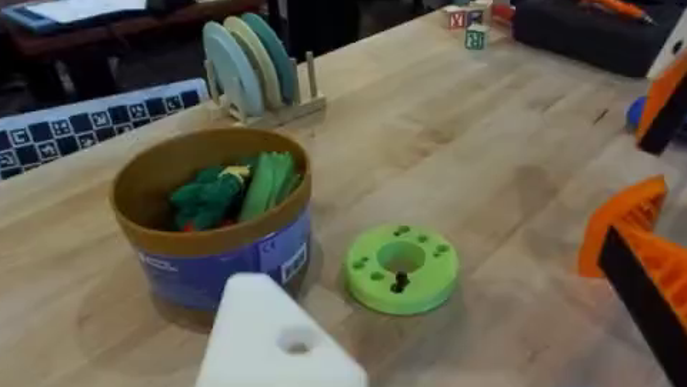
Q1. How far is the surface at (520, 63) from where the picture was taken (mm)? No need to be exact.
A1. 767 mm

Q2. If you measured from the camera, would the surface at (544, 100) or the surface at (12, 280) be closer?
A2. The surface at (12, 280)

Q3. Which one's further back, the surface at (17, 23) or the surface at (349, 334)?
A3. The surface at (17, 23)

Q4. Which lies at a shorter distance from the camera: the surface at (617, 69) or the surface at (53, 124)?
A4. The surface at (617, 69)

